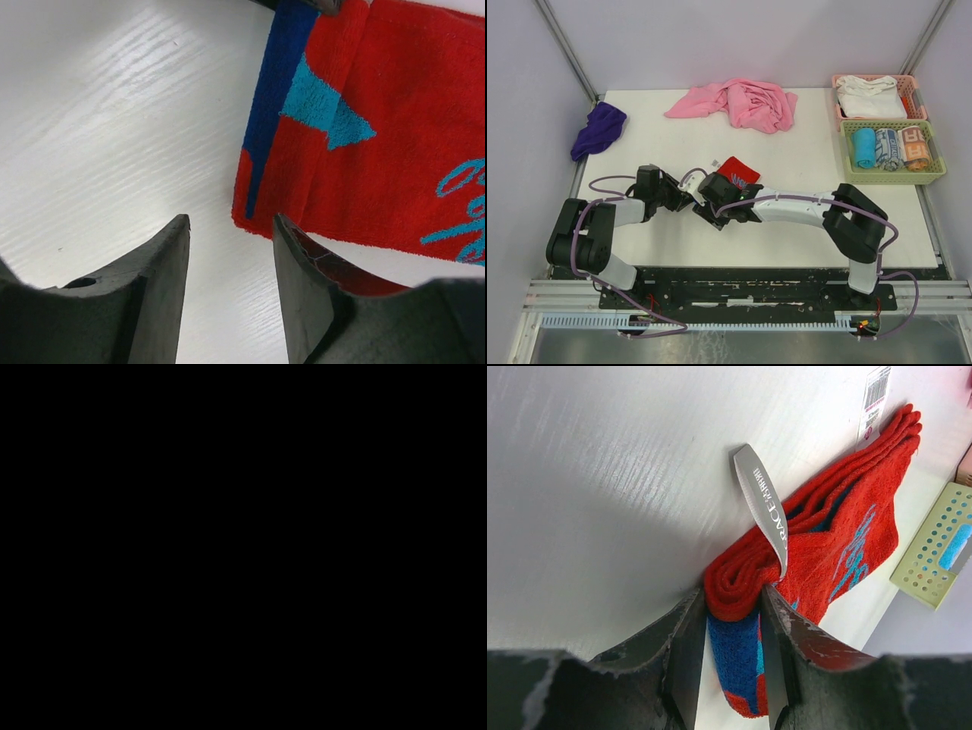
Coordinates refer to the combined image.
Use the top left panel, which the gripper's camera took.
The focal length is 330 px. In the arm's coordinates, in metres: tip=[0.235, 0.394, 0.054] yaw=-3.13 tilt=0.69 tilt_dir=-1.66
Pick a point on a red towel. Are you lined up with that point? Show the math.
Red towel: at (429, 129)
Where the gripper would land if it went straight down: (225, 197)
Error right in the picture ≈ 0.111 m
Error up in the picture ≈ 0.039 m
Picture right, in the arm's axes = (cos(yaw), sin(yaw)) = (cos(-3.13), sin(-3.13)) = (-1.000, -0.012)
Picture up, in the arm's axes = (-sin(yaw), cos(yaw)) = (0.012, -1.000)
Move = error right · picture right + error up · picture up = 0.111 · (-1.000, -0.012) + 0.039 · (0.012, -1.000) = (-0.111, -0.040) m
Goal = tip + move = (0.235, 0.394) + (-0.111, -0.040) = (0.124, 0.354) m
Distance to move = √((-0.111)² + (-0.040)²) = 0.118 m
Lined up (within 0.02 m)? 0.118 ≥ 0.02, so no
